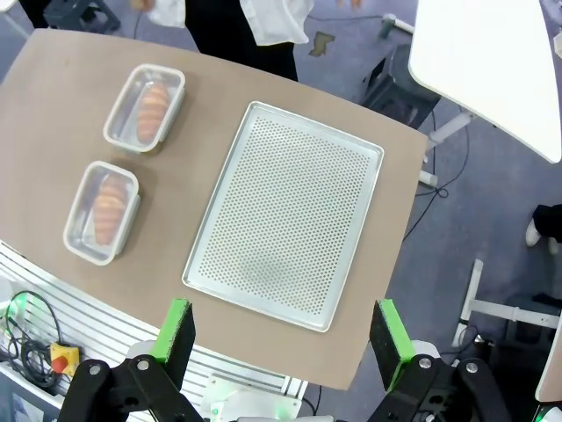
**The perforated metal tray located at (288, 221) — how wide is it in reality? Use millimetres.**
308

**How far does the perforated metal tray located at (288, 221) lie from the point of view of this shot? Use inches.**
25.0

